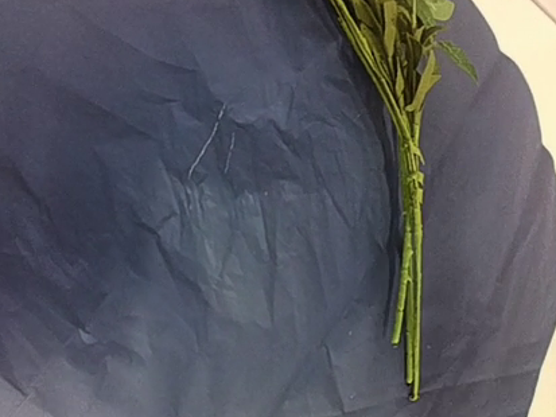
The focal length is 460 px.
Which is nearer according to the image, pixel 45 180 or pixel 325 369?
pixel 45 180

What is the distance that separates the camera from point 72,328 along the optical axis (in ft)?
0.635

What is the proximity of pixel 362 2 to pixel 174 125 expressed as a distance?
16.5cm

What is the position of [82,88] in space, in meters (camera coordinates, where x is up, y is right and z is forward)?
(0.062, -0.098, 0.212)

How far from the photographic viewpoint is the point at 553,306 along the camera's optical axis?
464 millimetres

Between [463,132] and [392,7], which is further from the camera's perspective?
[463,132]

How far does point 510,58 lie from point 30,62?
19.45 inches

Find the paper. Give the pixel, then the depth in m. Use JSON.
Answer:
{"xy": [137, 258], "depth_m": 0.216}

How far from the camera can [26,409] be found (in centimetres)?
17.6

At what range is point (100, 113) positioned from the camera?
21.5cm

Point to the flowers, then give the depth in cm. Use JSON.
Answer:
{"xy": [392, 73], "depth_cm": 30.1}

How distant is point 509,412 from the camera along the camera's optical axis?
392 millimetres

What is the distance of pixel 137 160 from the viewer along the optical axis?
22.3cm

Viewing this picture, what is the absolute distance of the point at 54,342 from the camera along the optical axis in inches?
7.42

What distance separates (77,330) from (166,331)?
0.045 meters

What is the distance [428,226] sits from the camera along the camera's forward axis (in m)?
0.341

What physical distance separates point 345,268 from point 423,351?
0.103 meters

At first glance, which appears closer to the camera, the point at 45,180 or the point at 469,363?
the point at 45,180

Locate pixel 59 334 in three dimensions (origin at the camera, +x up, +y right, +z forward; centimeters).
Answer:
(-5.8, -10.1, 19.0)
